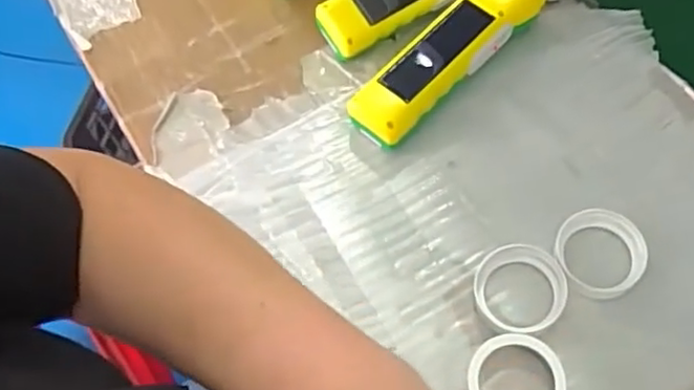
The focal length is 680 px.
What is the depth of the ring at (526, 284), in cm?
39.3
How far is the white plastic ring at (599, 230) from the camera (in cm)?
40.9
